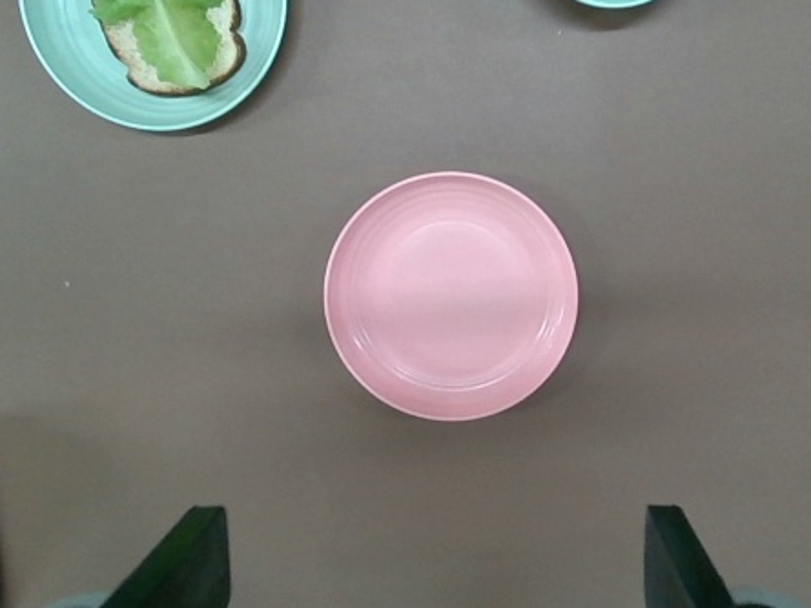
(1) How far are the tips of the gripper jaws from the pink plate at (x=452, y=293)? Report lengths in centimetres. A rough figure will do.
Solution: 41cm away.
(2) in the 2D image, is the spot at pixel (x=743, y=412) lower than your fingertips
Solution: No.
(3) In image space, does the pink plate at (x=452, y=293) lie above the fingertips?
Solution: Yes.
